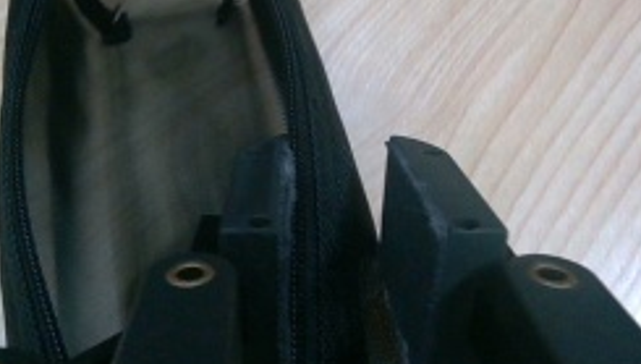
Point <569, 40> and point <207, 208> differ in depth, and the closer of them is point <207, 208>.
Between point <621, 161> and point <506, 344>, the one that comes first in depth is point <506, 344>.
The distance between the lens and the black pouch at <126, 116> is 0.189 m.
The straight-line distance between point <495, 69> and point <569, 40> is 0.031 m.
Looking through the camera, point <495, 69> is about 0.204 m away.
